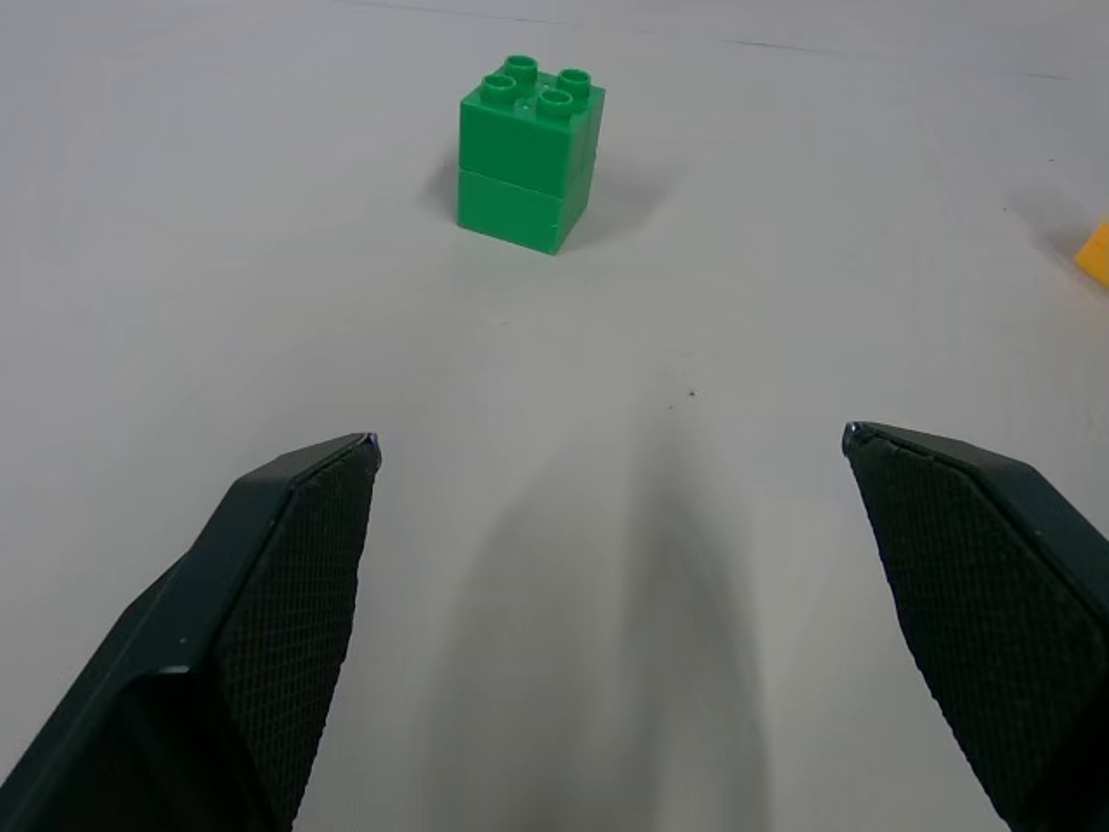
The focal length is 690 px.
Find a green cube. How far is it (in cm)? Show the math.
Position in the image: (529, 155)
Edges: (512, 244), (537, 65)
Apparent span = √((537 − 512)² + (244 − 65)²) = 181 px
Actual span ≈ 5.1 cm
Depth = focal length × actual span / apparent span = 690 × 5.1 / 181 = 19.4 cm
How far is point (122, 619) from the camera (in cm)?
6.0
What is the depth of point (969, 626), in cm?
7.2
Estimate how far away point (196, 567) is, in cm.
6.3
